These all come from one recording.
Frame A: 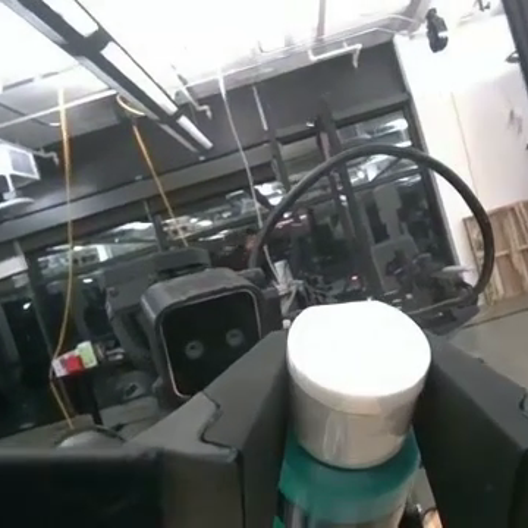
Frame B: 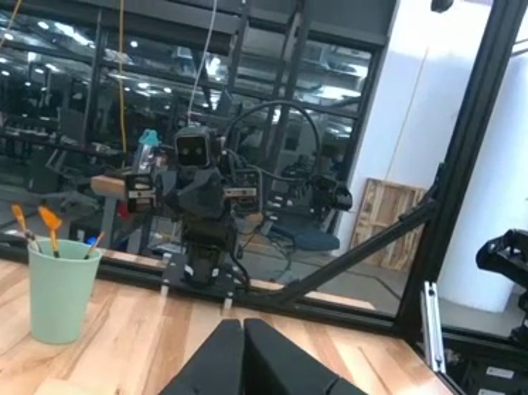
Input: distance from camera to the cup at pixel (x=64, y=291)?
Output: 50.2 cm
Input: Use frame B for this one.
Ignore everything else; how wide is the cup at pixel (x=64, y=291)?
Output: 6.6 cm
